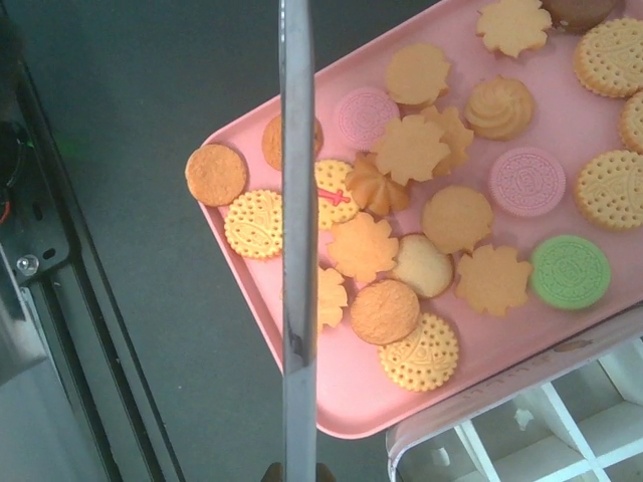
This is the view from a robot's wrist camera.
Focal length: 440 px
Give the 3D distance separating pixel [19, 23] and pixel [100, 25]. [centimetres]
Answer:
7.8
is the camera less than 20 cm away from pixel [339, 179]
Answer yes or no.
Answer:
No
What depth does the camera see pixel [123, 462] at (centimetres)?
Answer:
28.7
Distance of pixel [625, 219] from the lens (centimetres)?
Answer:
26.2
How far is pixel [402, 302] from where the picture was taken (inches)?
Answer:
10.4
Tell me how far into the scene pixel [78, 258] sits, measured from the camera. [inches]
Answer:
12.2
